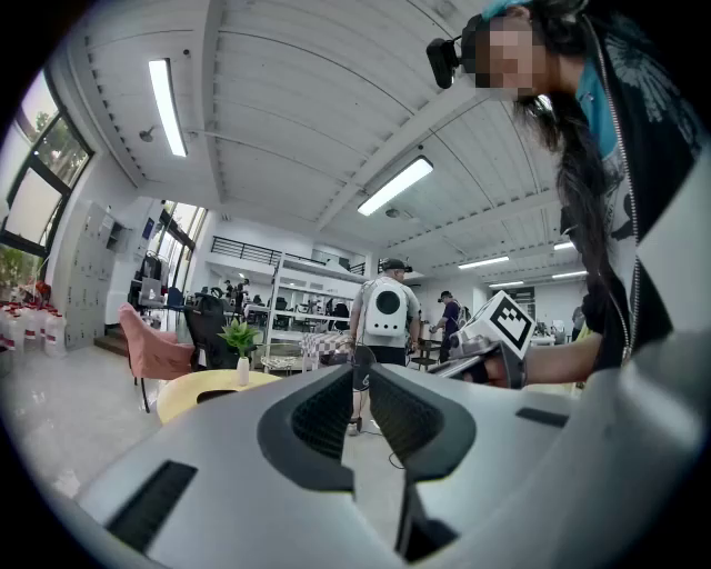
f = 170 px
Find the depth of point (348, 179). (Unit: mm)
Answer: Maybe 2106 millimeters.
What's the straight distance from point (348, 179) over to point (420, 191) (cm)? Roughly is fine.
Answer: That's roughly 107 centimeters.
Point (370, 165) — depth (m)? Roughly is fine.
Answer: Approximately 1.76 meters.
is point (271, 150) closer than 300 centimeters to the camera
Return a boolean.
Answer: true
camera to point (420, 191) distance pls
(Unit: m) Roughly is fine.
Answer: About 2.23 meters.
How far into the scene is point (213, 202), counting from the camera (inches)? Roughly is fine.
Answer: That's 92 inches.
